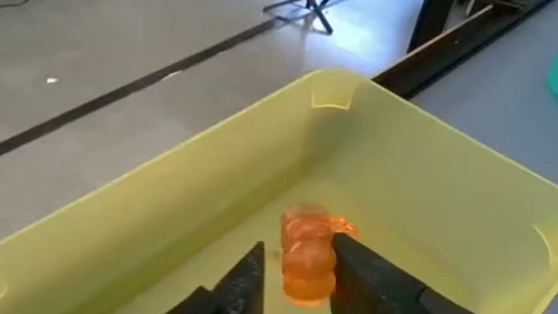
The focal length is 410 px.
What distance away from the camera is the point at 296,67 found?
73.85 inches

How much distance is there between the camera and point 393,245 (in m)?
0.21

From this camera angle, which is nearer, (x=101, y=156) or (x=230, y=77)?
(x=101, y=156)

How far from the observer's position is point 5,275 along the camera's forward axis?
4.99 inches

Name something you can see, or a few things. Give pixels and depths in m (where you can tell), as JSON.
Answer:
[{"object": "yellow tray", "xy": [448, 139], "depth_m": 0.178}, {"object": "blurred orange trinket", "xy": [308, 268]}]

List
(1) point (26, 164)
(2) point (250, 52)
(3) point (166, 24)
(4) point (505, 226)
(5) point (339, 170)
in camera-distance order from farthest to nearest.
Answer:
(3) point (166, 24) → (2) point (250, 52) → (1) point (26, 164) → (5) point (339, 170) → (4) point (505, 226)

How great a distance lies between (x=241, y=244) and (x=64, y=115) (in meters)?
1.57

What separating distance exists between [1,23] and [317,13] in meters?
1.61

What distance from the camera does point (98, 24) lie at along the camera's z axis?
2050 mm

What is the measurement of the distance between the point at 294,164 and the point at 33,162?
1.41 m

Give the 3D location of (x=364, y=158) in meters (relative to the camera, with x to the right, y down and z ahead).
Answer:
(0.043, 0.001, 0.217)

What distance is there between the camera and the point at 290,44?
2.02 metres

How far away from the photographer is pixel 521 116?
29.6 cm

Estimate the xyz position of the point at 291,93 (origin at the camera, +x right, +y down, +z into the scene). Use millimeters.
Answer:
(5, -29, 194)

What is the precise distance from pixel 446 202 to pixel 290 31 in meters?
2.02

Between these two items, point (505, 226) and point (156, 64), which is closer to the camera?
point (505, 226)

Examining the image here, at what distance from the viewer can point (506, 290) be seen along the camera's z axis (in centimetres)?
17.8

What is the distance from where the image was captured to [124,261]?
6.58 inches
